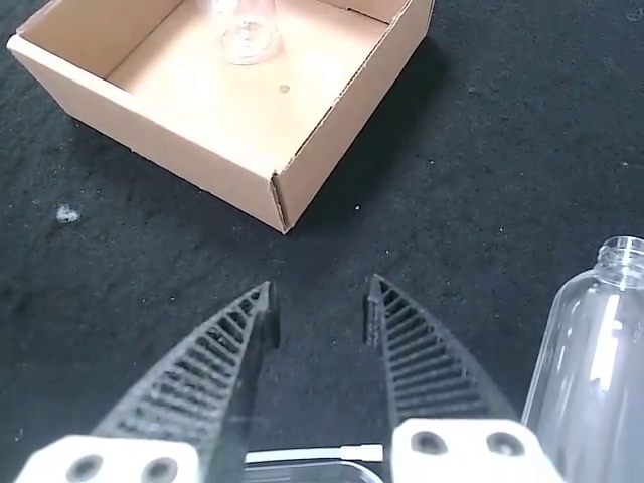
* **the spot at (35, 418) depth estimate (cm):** 19.8
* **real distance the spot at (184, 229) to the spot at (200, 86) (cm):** 9.1
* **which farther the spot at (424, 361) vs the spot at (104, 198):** spot at (104, 198)
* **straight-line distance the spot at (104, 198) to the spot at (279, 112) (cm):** 10.5
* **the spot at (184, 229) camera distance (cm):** 23.3
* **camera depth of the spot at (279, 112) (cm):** 25.4
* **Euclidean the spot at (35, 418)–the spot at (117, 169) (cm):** 12.7
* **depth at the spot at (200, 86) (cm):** 26.6
